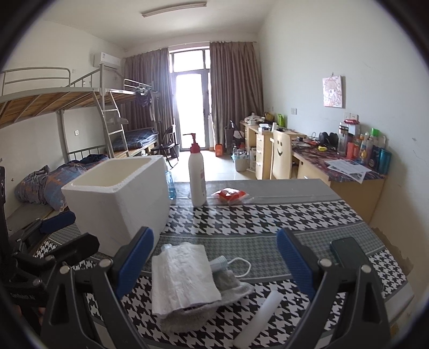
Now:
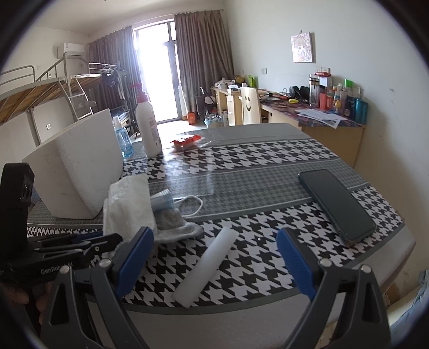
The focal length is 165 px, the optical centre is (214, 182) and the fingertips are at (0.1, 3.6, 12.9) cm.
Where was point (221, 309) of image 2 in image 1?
out of view
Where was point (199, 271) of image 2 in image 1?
[254, 325]
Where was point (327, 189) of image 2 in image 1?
[351, 257]
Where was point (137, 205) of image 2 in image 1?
[200, 270]
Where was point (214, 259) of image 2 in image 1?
[265, 316]
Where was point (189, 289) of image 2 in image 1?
[246, 338]
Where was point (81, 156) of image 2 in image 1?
[136, 207]
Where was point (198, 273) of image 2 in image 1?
[253, 326]
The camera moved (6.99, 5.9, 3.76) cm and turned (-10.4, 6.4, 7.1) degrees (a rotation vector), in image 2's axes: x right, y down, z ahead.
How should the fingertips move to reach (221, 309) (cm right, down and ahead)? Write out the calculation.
Same point in image 1: out of view, so can't triangulate
Estimated depth ≈ 12.2 cm
Right of the camera ≈ 0.6 cm
Down from the camera ≈ 12.0 cm
Offset = (right, down, depth) - fingertips = (0.6, 12.0, 12.2) - (0.1, 3.6, 12.9) = (0.5, 8.4, -0.7) cm
Between the fingers? no
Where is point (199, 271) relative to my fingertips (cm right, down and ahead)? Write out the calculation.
Same point in image 1: (254, 325)
Lens distortion: too large to triangulate
Estimated depth ≈ 14.9 cm
Right of the camera ≈ -1.6 cm
Down from the camera ≈ 9.0 cm
Offset = (right, down, depth) - fingertips = (-1.6, 9.0, 14.9) - (0.1, 3.6, 12.9) = (-1.7, 5.4, 2.0) cm
Between the fingers? no
